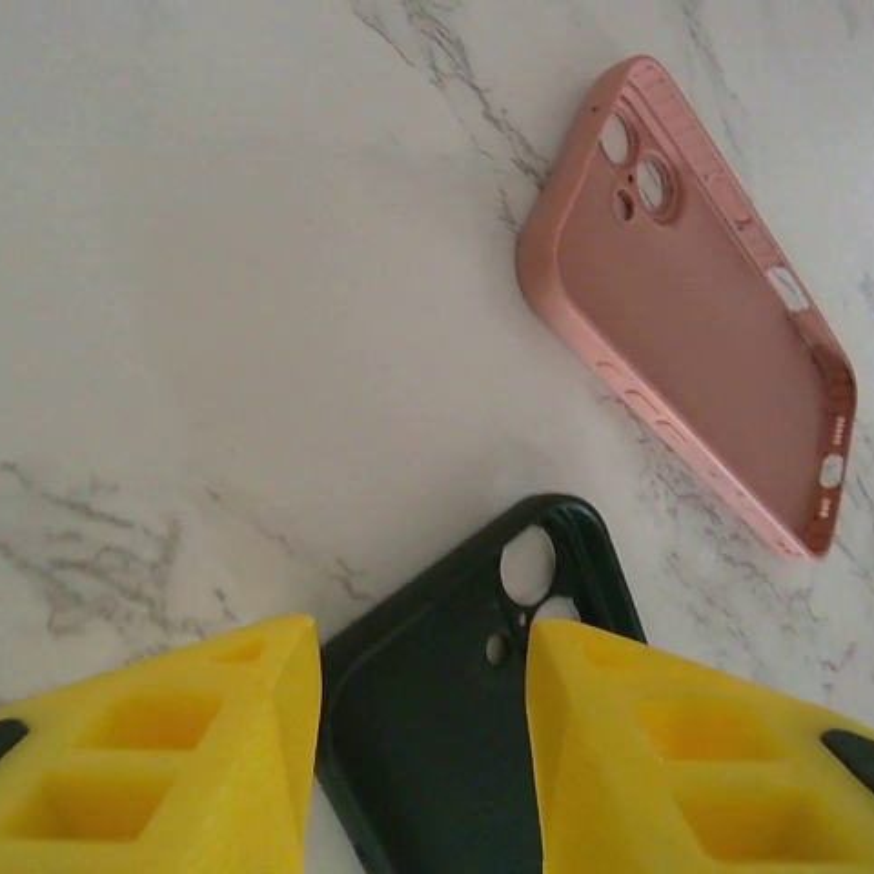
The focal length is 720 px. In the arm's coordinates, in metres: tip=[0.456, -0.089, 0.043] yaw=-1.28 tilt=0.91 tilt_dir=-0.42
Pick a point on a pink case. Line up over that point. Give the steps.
Pink case: pixel (694, 310)
Going straight down, the gripper lands at: (308, 628)
Error right in the image ≈ 0.115 m
Error up in the image ≈ 0.076 m
Image right, in the arm's axes = (cos(yaw), sin(yaw)) = (cos(-1.28), sin(-1.28)) = (0.287, -0.958)
Image up, in the arm's axes = (-sin(yaw), cos(yaw)) = (0.958, 0.287)
Move = error right * image right + error up * image up = 0.115 * (0.287, -0.958) + 0.076 * (0.958, 0.287) = (0.106, -0.088) m
Target = tip + move = (0.456, -0.089) + (0.106, -0.088) = (0.562, -0.177) m
Length of the move = sqrt(0.106^2 + (-0.088)^2) = 0.138 m
Lined up to begin with (within 0.02 m)? 0.138 >= 0.02, so no
